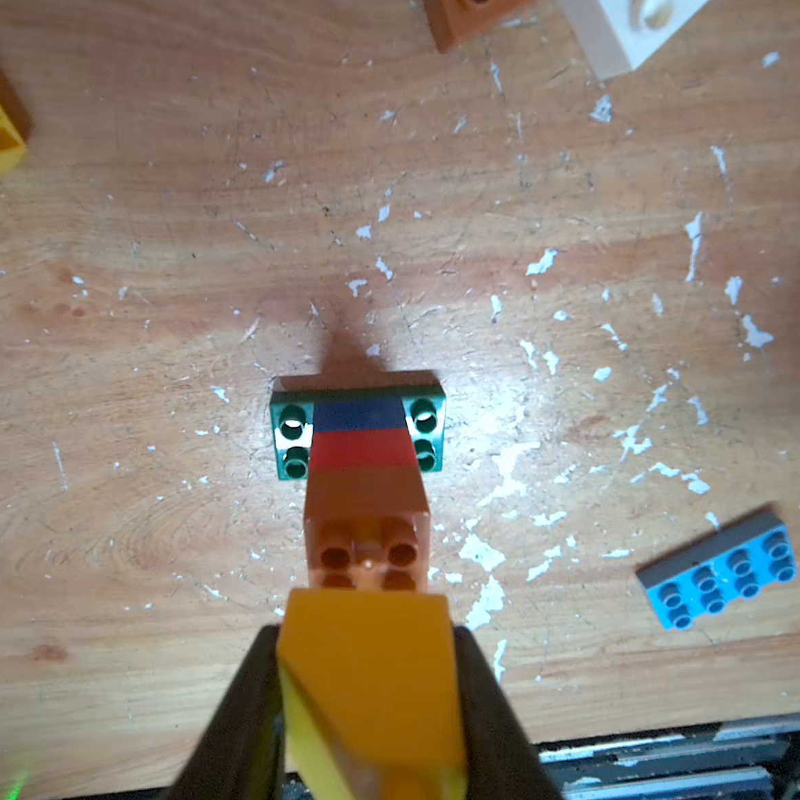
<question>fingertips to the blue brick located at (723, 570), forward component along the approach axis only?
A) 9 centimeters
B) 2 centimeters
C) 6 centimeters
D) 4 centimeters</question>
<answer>A</answer>
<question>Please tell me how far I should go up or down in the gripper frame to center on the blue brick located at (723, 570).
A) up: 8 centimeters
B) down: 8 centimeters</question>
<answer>B</answer>
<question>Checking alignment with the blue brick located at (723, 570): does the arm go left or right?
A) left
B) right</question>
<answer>B</answer>
